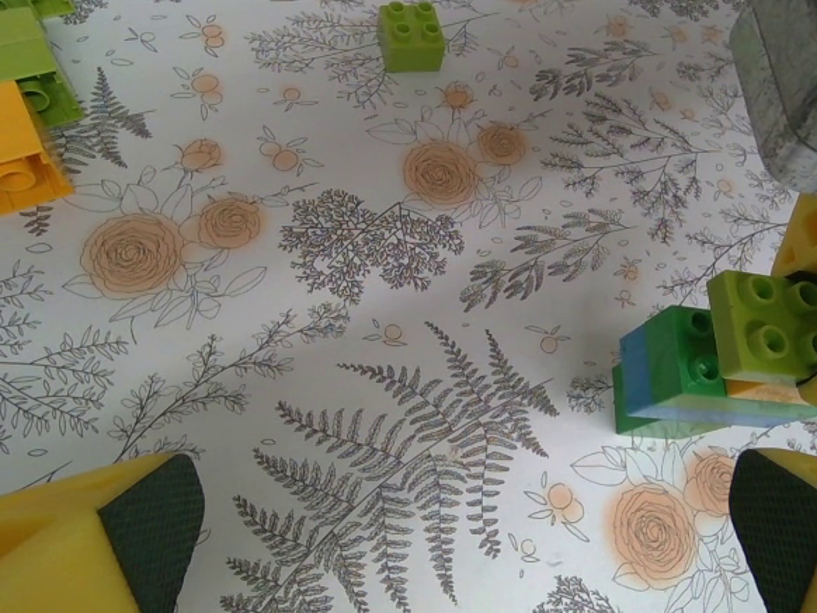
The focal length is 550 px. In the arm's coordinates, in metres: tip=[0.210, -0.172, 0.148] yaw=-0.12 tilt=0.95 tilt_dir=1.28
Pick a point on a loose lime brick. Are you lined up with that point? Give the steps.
Loose lime brick: at (412, 34)
Going straight down, the gripper lands at: (386, 522)
Gap right in the image: about 0.000 m
Gap up in the image: about 0.243 m
Image right, in the arm's axes = (cos(yaw), sin(yaw)) = (cos(-0.12), sin(-0.12)) = (0.993, -0.120)
Image up, in the arm's axes = (-sin(yaw), cos(yaw)) = (0.120, 0.993)
Move = gap right * image right + gap up * image up = 0.000 * (0.993, -0.120) + 0.243 * (0.120, 0.993) = (0.029, 0.241) m
New position = tip + move = (0.210, -0.172) + (0.029, 0.241) = (0.239, 0.069) m
Distance to move = sqrt(0.029^2 + 0.241^2) = 0.243 m
Lined up (within 0.02 m)? 0.243 >= 0.02, so no
